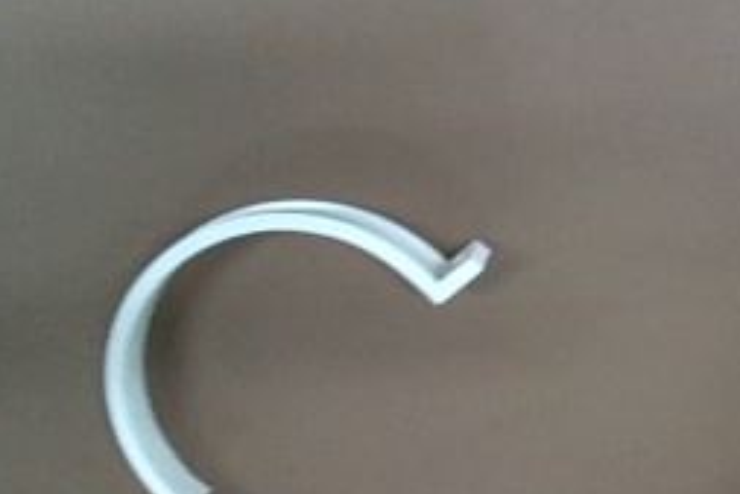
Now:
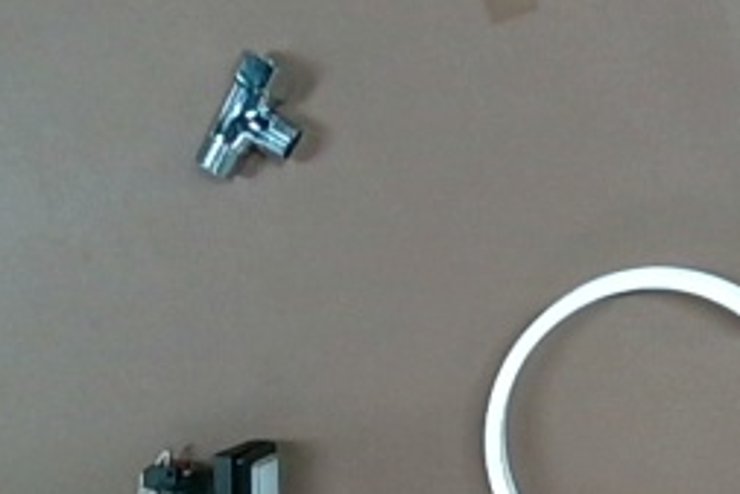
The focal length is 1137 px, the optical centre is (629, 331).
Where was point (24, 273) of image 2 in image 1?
out of view
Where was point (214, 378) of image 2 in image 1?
out of view
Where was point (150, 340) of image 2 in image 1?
out of view
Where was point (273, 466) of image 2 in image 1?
out of view
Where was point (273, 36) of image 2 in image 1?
out of view
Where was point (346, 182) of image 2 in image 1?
out of view
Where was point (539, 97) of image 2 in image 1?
out of view
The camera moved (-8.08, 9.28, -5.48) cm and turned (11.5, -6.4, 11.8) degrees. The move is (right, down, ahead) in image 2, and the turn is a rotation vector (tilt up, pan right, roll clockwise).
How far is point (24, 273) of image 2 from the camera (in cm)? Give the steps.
In image 1: out of view, so can't triangulate
Depth ≈ 53.4 cm
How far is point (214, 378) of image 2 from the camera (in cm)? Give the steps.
In image 1: out of view, so can't triangulate
Depth ≈ 54.1 cm
